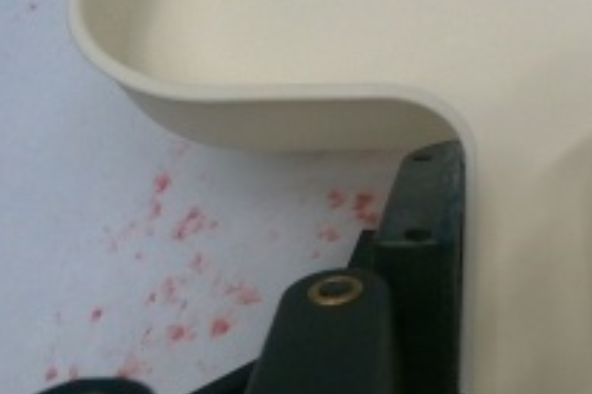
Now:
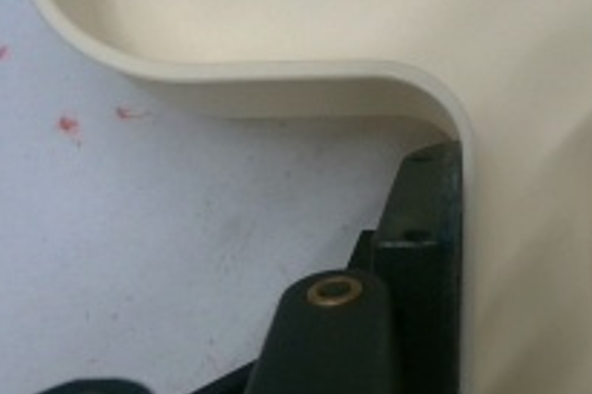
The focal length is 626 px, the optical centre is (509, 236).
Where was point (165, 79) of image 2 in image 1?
moved
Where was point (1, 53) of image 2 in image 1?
out of view
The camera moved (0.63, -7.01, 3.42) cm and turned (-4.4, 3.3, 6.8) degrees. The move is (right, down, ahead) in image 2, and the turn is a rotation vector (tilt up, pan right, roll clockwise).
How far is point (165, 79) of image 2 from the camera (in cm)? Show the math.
In image 1: it moved, so can't triangulate
Estimated depth ≈ 9.5 cm
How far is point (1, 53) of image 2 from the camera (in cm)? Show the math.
In image 1: out of view, so can't triangulate
Estimated depth ≈ 13.4 cm
